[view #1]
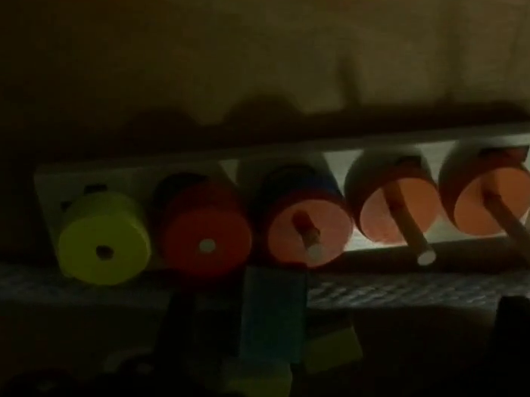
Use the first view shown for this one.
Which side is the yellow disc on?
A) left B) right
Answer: A) left
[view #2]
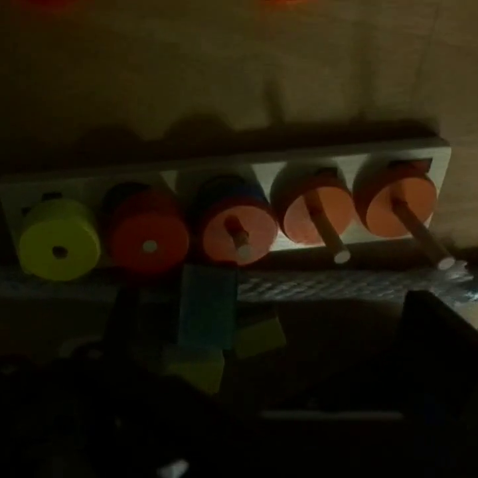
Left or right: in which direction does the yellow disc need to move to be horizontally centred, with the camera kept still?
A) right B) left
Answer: A) right
